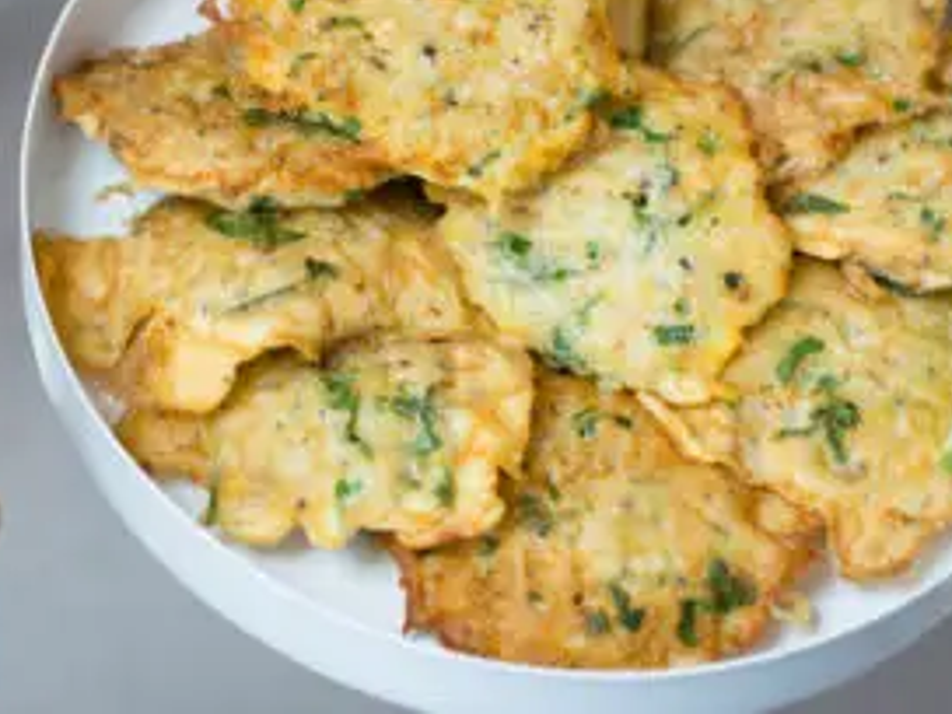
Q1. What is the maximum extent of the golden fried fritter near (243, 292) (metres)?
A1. 0.068

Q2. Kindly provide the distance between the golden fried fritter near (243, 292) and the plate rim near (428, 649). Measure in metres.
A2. 0.070

